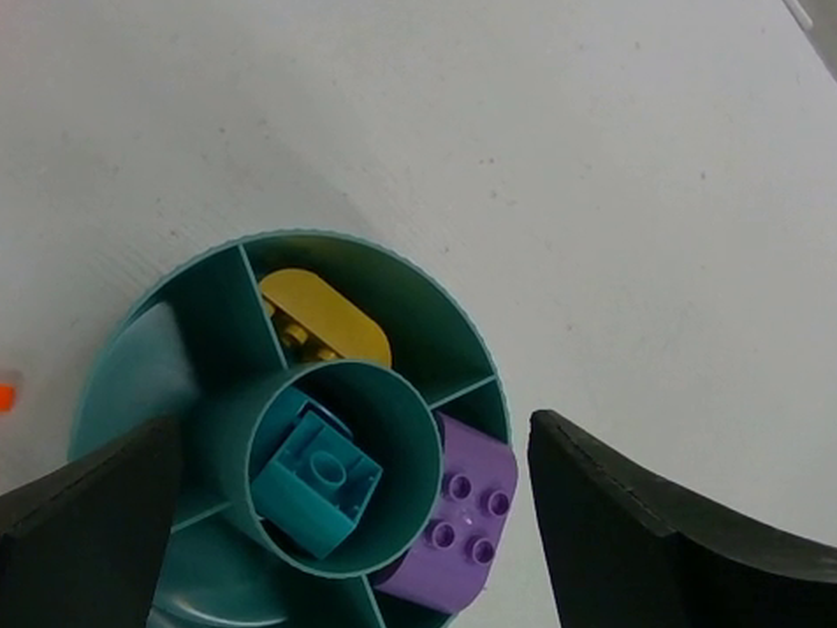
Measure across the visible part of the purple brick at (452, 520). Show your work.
Physical span ≈ 5.9 cm
Edges: (420, 603), (486, 436)
Apparent span = √((486 − 420)² + (603 − 436)²) = 180 px
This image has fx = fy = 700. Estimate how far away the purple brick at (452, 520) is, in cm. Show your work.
Depth = focal length × physical span ÷ apparent span = 700 × 5.9 ÷ 180 = 22.9 cm
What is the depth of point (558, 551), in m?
0.124
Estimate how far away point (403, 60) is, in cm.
35.7
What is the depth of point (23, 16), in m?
0.282
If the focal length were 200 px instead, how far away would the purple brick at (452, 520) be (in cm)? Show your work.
Depth = focal length × physical span ÷ apparent span = 200 × 5.9 ÷ 180 = 6.6 cm
